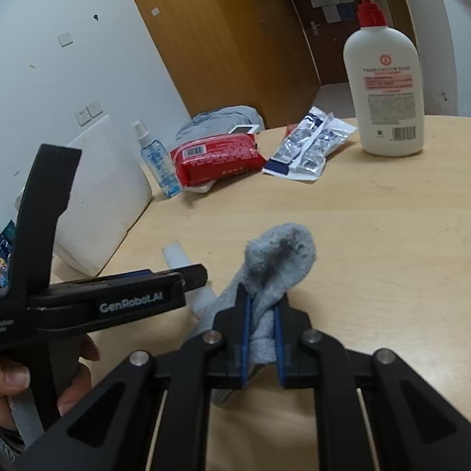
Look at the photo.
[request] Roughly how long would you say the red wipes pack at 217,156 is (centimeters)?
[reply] about 10.6 centimeters
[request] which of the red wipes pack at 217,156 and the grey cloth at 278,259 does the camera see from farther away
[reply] the red wipes pack
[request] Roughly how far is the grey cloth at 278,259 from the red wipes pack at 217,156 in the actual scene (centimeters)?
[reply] about 21.3 centimeters
